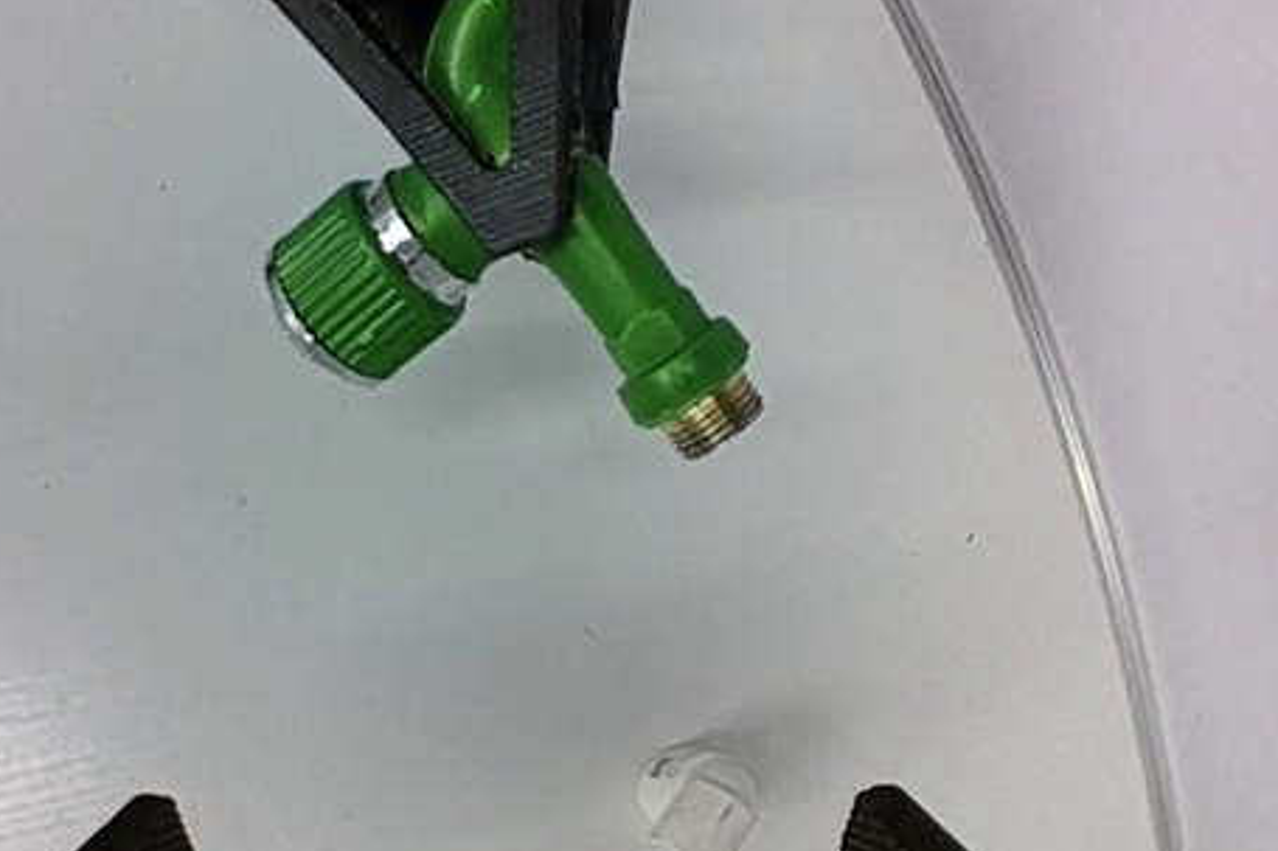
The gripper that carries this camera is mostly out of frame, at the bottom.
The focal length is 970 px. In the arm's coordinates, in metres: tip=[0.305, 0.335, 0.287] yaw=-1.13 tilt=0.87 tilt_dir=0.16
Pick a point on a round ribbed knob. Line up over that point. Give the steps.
Round ribbed knob: pixel (355, 310)
Where the gripper would land: (291, 738)
Gap right in the image: about -0.012 m, ignoring height (the point only appears right of the landing spot because of the viewpoint)
Gap up in the image: about 0.090 m
Image right, in the arm's axes = (cos(yaw), sin(yaw)) = (cos(-1.13), sin(-1.13)) = (0.427, -0.904)
Image up, in the arm's axes = (-sin(yaw), cos(yaw)) = (0.904, 0.427)
Move = gap right * image right + gap up * image up = -0.012 * (0.427, -0.904) + 0.090 * (0.904, 0.427) = (0.076, 0.049) m
Goal = tip + move = (0.305, 0.335) + (0.076, 0.049) = (0.381, 0.384) m
Length of the move = sqrt(0.076^2 + 0.049^2) = 0.090 m
Lined up already (within 0.02 m)? 0.090 >= 0.02, so no
